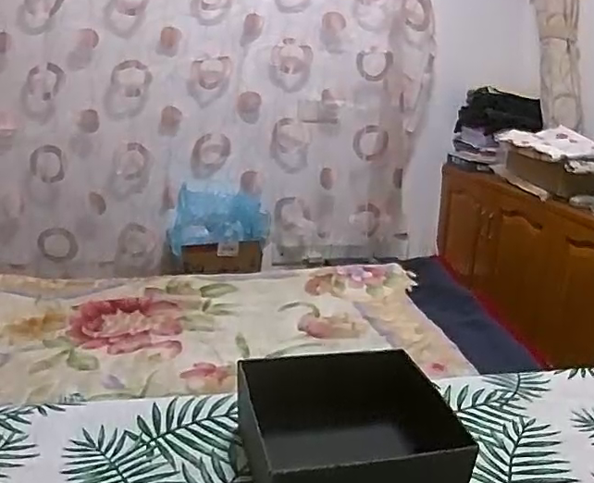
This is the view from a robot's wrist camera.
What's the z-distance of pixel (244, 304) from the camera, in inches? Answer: About 54.5 in.
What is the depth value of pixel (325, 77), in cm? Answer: About 222.9 cm.
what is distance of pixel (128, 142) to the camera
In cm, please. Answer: About 210.4 cm.
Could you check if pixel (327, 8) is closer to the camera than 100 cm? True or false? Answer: False.
